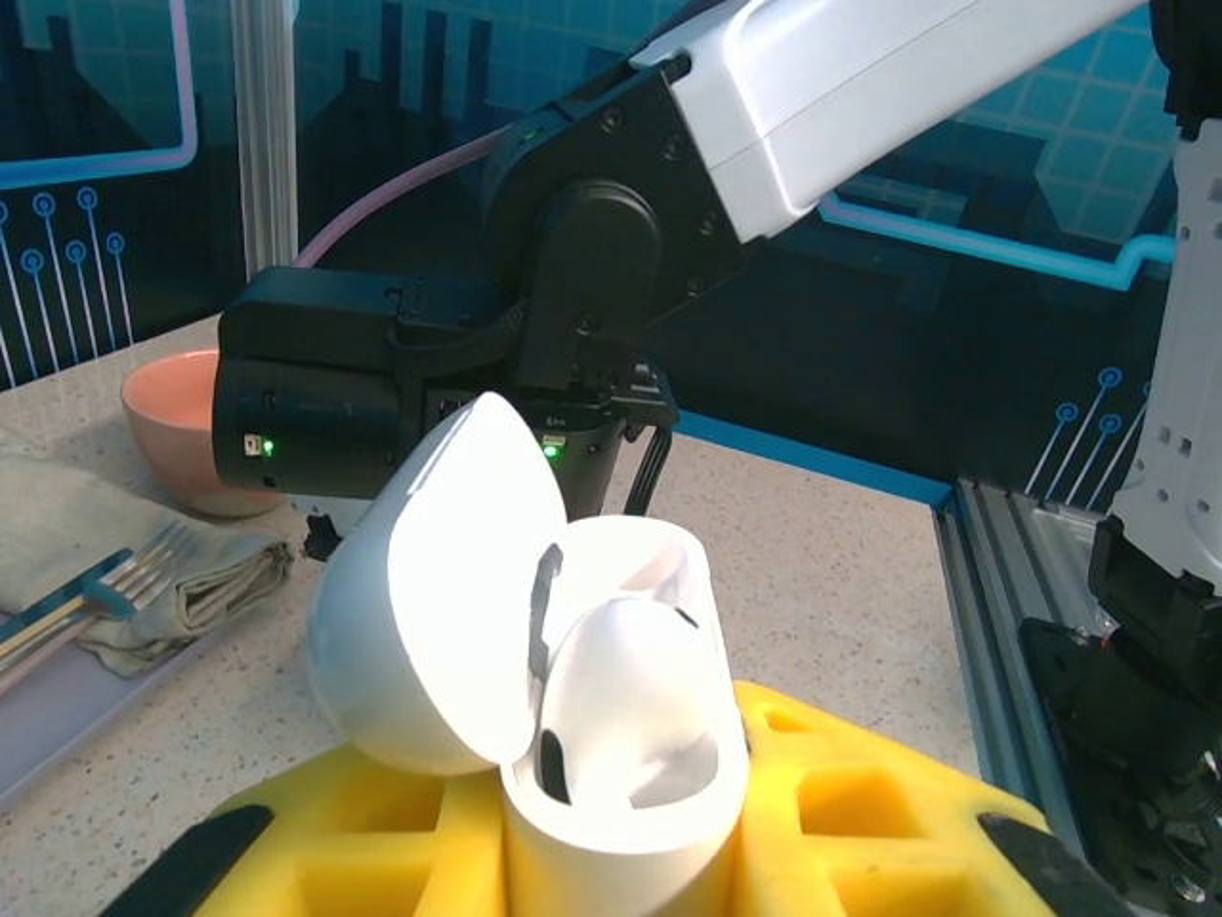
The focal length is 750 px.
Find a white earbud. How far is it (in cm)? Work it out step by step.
Location: (634, 673)
Edges: (545, 691), (709, 718)
Apparent size = sqrt((709 - 545)^2 + (718 - 691)^2) = 166 px
Real size ≈ 1.4 cm
Depth = focal length * real size / apparent size = 750 * 1.4 / 166 = 6.3 cm
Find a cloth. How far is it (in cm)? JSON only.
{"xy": [65, 520], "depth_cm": 40.6}
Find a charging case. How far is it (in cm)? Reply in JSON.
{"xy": [443, 616], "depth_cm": 6.0}
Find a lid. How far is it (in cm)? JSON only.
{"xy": [482, 516], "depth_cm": 7.5}
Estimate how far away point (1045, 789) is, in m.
0.384
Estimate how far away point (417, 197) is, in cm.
72.6
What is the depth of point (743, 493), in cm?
60.3
